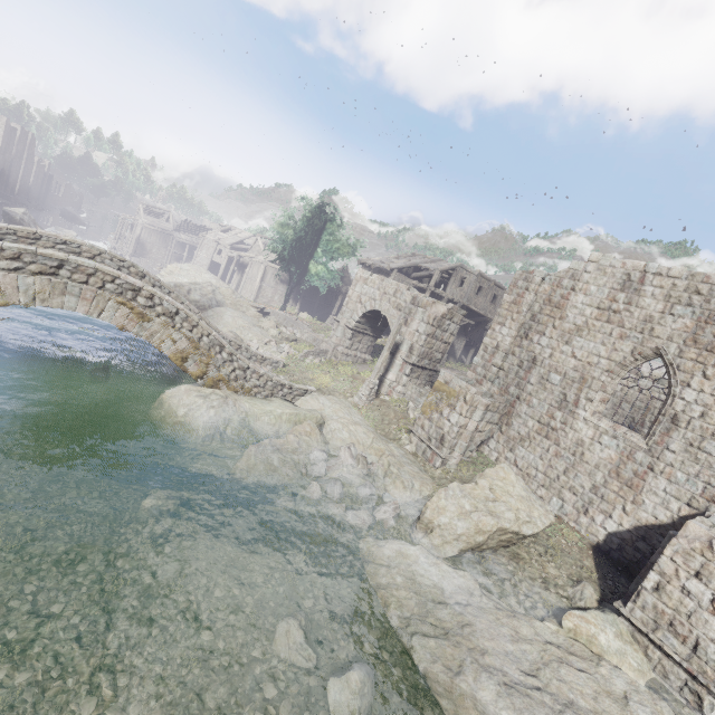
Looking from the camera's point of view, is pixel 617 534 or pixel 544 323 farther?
pixel 544 323

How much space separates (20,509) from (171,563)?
361 cm

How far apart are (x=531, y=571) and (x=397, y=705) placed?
19.7 ft

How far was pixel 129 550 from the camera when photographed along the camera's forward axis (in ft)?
26.8

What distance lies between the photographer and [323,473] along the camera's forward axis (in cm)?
1273

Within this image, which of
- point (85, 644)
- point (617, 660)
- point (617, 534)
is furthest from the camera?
point (617, 534)

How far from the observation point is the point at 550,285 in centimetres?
1545

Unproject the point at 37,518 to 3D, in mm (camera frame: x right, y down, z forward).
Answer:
(-7218, 3641, 8062)

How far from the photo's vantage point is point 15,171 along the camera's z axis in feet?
221

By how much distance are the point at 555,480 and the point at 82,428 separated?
16793 mm

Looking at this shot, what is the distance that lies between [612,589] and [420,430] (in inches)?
315

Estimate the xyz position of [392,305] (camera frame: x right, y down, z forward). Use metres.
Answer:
(2.12, -3.14, 21.58)

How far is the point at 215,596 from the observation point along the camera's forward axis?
7789 millimetres

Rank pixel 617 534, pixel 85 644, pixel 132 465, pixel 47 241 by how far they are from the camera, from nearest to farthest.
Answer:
1. pixel 85 644
2. pixel 132 465
3. pixel 617 534
4. pixel 47 241

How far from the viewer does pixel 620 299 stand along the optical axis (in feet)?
43.9

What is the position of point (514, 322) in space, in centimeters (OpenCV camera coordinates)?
(703, -158, 1602)

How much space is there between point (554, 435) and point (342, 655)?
1101 cm

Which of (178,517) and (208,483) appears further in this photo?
(208,483)

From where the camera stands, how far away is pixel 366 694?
6305 millimetres

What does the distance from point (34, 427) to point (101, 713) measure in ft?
28.2

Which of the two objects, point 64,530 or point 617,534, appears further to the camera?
point 617,534

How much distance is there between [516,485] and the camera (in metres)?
11.7

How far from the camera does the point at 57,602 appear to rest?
667cm
